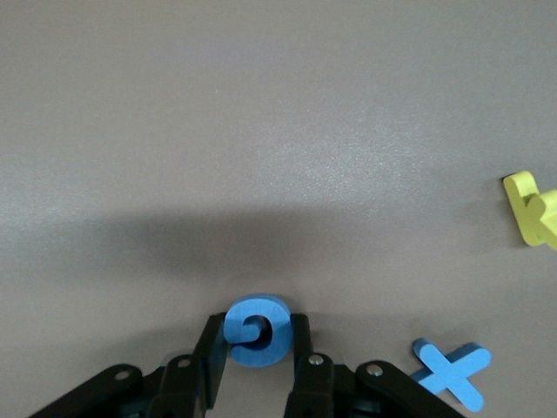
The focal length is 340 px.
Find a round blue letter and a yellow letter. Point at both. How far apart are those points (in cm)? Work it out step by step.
Round blue letter: at (258, 331), depth ≈ 14.5 cm
Yellow letter: at (533, 209), depth ≈ 14.0 cm
Gap in the image plane ≈ 12.7 cm
Depth gap = 14.5 − 14.0 = 0.5 cm
Distance = √(gap in the image plane² + depth gap²) = √(12.7² + 0.5²) = 12.7 cm
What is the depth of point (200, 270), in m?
0.155
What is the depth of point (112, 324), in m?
0.156
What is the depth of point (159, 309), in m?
0.155
